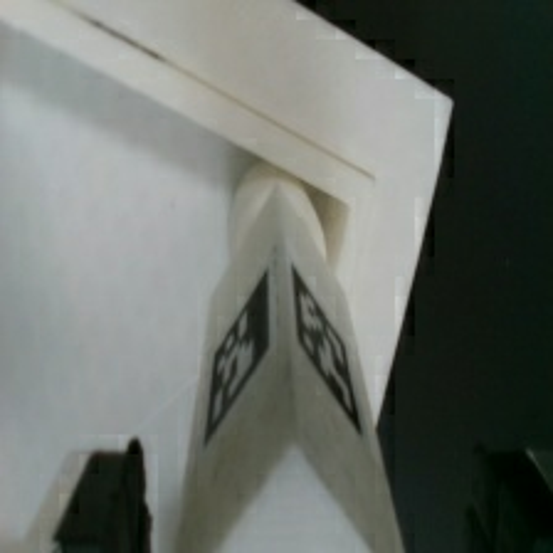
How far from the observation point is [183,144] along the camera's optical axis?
14.1 centimetres

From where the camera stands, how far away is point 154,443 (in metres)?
0.16

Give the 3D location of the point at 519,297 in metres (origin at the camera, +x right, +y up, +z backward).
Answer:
(0.106, -0.006, -0.174)

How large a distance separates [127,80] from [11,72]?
0.165ft

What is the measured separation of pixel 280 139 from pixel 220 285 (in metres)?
0.03

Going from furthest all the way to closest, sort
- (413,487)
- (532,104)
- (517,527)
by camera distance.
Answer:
(413,487) > (532,104) > (517,527)

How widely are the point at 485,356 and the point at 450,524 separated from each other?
0.171 feet

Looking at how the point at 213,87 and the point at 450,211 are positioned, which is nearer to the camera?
the point at 213,87

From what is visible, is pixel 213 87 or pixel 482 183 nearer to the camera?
pixel 213 87

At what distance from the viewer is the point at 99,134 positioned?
13.7cm

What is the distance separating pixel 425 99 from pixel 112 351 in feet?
0.41

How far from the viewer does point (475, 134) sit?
0.16 metres

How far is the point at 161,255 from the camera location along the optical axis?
0.15 meters

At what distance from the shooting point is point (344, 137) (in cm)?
12.1

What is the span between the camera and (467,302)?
172 millimetres

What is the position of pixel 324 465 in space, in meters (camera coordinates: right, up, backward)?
(0.007, -0.017, -0.061)

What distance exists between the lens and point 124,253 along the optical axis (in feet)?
0.48

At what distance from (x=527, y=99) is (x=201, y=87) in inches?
5.13

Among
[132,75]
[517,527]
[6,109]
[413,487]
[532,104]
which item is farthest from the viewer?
[413,487]

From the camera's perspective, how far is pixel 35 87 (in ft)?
0.43

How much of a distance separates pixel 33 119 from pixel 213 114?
0.07 m

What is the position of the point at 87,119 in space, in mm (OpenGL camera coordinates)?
(-67, 30, -135)

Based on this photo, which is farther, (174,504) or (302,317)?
(174,504)
